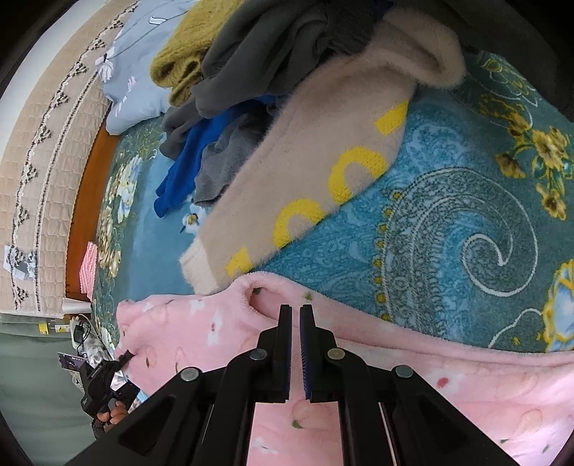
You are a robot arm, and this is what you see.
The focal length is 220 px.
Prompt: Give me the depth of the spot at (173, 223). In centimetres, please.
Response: I'd estimate 31.7 cm.

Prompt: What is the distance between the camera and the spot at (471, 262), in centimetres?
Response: The spot at (471, 262) sits about 12.3 cm away.

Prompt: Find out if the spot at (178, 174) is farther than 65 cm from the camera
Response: no

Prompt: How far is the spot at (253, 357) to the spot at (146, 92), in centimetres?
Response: About 69.3 cm apart.

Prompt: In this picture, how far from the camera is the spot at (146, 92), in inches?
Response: It's 15.4 in away.

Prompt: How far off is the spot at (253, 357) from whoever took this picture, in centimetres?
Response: About 7.5 cm.

